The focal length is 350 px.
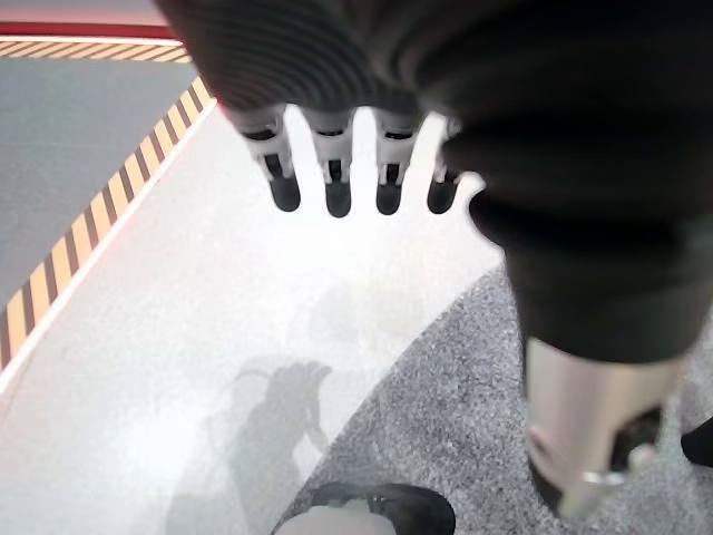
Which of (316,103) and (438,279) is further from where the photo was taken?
(438,279)

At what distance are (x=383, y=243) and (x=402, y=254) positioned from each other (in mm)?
47

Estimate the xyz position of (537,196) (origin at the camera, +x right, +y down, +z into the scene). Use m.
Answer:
(0.026, -0.013, 0.051)

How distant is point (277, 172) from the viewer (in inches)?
5.98

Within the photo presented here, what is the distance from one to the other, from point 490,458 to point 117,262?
0.78m

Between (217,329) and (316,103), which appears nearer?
(316,103)

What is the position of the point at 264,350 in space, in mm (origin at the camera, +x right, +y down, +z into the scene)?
(-174, 112, 627)

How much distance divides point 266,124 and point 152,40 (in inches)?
53.18

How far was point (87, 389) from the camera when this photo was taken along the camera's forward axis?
23.48 inches

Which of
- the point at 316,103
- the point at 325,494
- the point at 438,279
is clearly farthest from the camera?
the point at 438,279

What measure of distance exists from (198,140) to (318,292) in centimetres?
53.1

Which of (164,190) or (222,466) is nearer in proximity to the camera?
(222,466)

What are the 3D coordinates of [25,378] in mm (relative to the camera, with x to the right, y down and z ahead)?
(-579, 156, 605)

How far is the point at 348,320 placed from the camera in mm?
655

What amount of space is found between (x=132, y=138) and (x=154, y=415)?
0.69m

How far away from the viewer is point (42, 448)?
55.5cm

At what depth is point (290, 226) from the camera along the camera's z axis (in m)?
0.75

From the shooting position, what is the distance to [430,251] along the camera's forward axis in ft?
2.38

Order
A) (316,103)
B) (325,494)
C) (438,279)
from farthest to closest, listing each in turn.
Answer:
(438,279) → (325,494) → (316,103)

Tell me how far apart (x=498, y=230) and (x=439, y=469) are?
1.858 feet

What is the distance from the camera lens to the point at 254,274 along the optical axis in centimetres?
69.9

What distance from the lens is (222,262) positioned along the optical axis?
0.71 meters

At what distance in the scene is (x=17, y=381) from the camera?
60.2 centimetres
